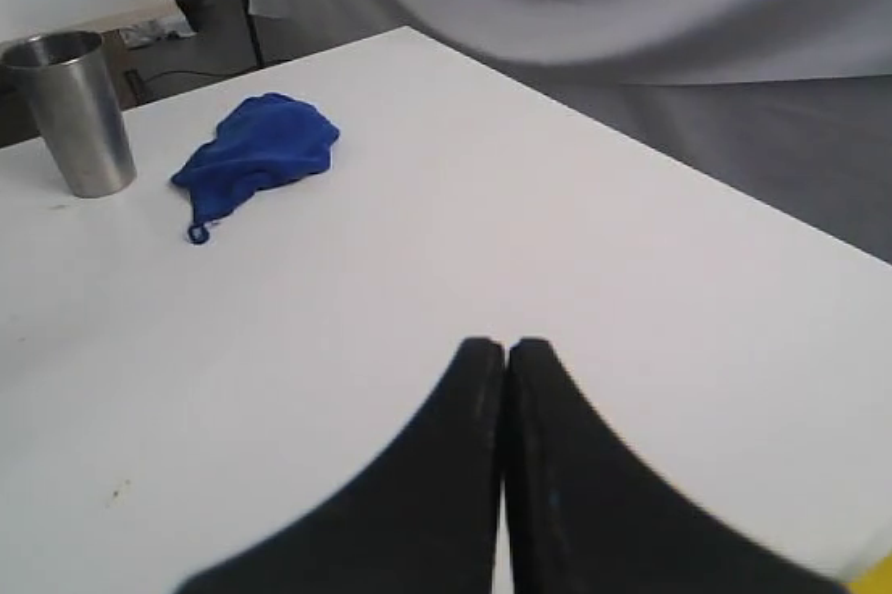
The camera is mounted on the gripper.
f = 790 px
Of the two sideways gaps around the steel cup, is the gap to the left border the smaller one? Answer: Yes.
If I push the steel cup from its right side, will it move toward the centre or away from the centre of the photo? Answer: Away from the centre.
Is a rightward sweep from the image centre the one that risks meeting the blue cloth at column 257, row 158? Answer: No.
